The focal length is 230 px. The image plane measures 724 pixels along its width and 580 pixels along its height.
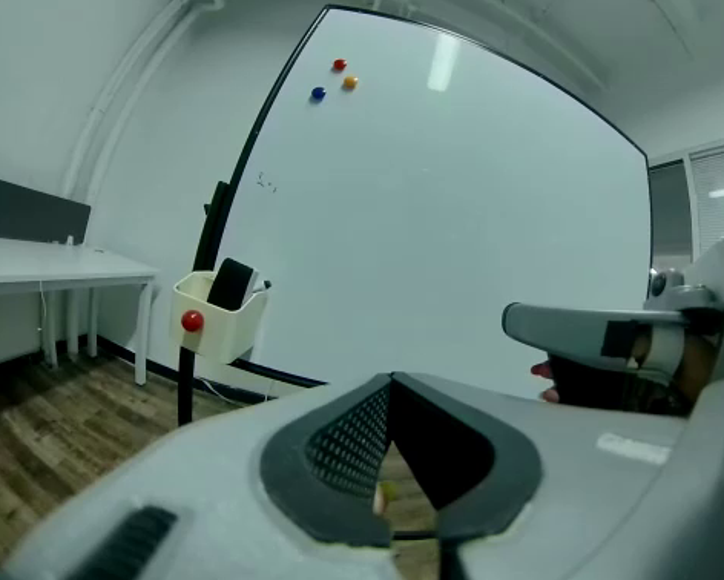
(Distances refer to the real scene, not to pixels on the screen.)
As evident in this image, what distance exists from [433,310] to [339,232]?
8.63 inches

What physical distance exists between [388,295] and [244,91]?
1.692 m

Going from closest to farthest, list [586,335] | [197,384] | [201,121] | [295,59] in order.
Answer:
[586,335] → [295,59] → [201,121] → [197,384]

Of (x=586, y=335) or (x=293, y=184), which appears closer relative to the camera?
(x=586, y=335)

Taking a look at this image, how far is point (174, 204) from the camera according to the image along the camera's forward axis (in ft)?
3.872

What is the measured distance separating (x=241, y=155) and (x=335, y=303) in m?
0.337

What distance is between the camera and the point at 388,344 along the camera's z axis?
16.20 inches

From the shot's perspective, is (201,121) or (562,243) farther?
(201,121)

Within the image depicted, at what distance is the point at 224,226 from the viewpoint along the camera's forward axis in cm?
39.1

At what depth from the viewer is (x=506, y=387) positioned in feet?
1.387

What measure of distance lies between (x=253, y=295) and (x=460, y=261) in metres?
0.360

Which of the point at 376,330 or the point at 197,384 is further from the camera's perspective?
the point at 197,384

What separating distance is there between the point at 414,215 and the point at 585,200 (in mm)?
463

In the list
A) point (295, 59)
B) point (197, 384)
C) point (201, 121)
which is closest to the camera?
point (295, 59)

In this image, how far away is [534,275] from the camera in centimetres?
40.9

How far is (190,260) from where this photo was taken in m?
1.241

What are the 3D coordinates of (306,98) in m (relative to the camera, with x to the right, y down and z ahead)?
(-0.121, -0.380, 0.373)

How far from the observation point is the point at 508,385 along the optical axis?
0.423 metres

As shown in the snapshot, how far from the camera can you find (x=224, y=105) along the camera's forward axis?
1.120 m

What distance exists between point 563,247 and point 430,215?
332mm

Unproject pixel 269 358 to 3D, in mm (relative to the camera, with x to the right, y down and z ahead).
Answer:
(-170, 126, 411)

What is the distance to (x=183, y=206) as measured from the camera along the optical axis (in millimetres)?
1188

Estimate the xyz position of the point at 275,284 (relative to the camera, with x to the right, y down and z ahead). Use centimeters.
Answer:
(-15.4, -0.8, 40.1)
